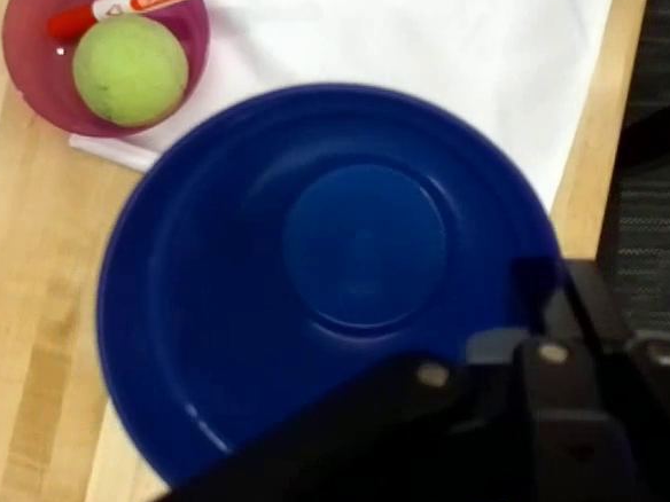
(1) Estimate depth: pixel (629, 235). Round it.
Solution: Approximately 157 cm.
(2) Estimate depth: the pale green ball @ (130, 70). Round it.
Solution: Approximately 48 cm.
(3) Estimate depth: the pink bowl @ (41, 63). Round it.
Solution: Approximately 52 cm.
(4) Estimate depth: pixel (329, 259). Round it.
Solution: Approximately 21 cm.
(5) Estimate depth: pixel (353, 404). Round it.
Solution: Approximately 11 cm.
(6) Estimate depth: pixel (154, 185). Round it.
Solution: Approximately 19 cm.
